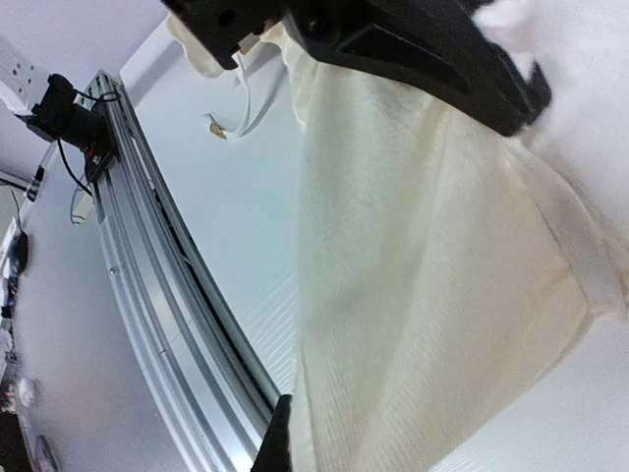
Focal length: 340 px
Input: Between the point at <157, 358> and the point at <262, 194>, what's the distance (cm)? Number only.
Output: 17.9
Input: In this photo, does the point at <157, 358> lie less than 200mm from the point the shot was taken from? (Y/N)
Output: N.
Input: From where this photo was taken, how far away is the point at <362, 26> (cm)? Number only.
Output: 9.6
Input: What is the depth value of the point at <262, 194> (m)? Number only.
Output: 0.284
